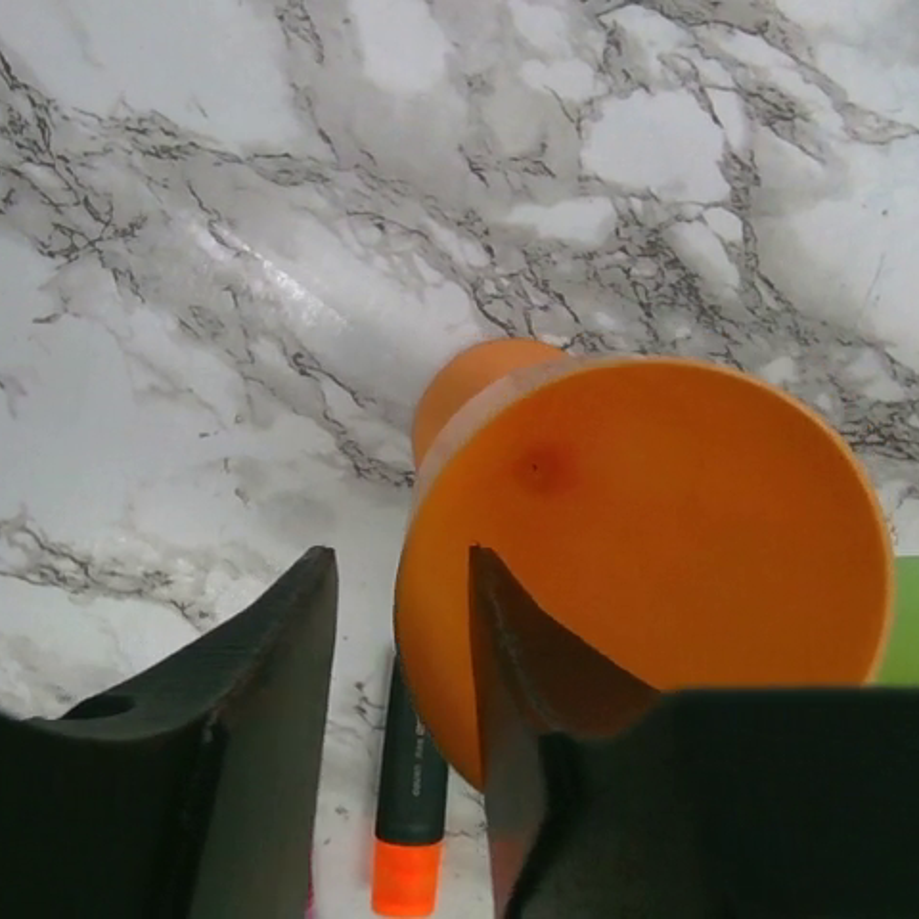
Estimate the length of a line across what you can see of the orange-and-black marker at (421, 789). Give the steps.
Actual span ≈ 2.5 cm
Edge pixels: (380, 786), (445, 791)
Apparent span = √((445 − 380)² + (791 − 786)²) = 65 px
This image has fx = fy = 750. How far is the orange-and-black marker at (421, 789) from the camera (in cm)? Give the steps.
Depth = focal length × actual span / apparent span = 750 × 2.5 / 65 = 28.8 cm
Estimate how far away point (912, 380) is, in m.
0.301
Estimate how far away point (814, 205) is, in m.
0.286
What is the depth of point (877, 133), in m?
0.285
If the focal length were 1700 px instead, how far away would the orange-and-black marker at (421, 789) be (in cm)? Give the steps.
Depth = focal length × actual span / apparent span = 1700 × 2.5 / 65 = 65.4 cm
